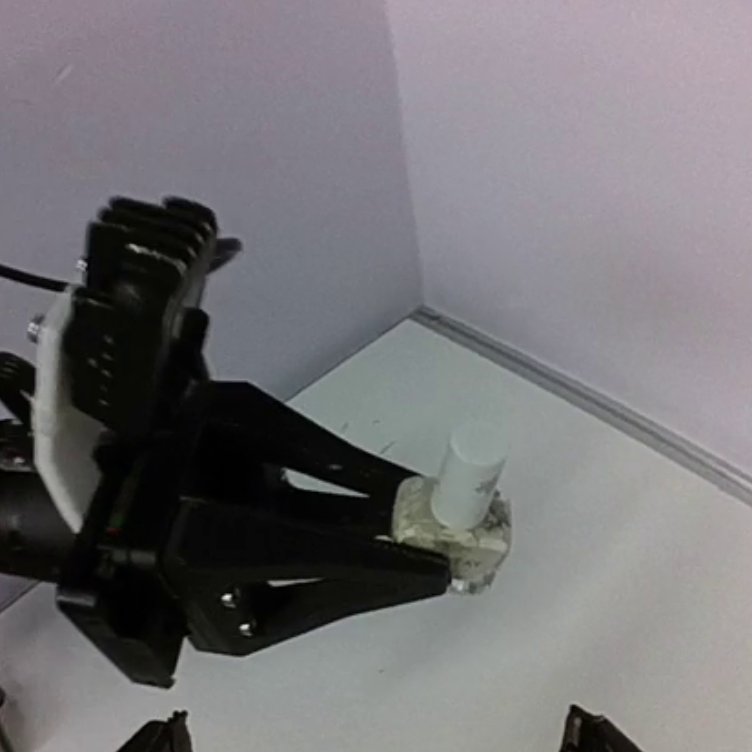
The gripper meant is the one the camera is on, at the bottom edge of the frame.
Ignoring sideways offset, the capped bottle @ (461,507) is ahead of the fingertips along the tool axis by 8 cm.
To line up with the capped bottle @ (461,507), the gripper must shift right.
